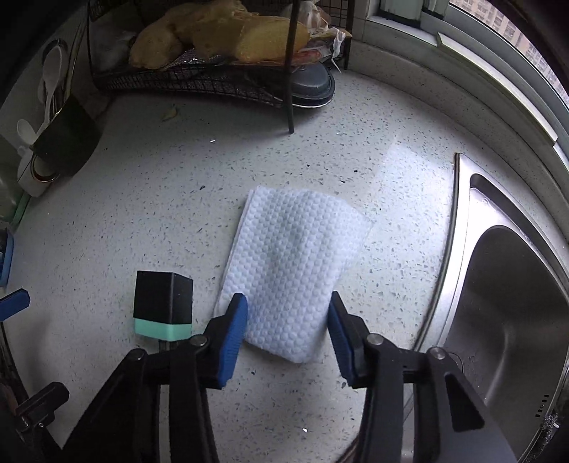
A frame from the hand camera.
Question: What's the minimum gripper opening that fits around the white embossed paper towel?
(a) 6.4 cm
(b) 11.1 cm
Answer: a

Question: Can you estimate how long the white embossed paper towel is?
(a) 2.9 cm
(b) 5.3 cm
(c) 9.7 cm
(d) 1.6 cm
Answer: c

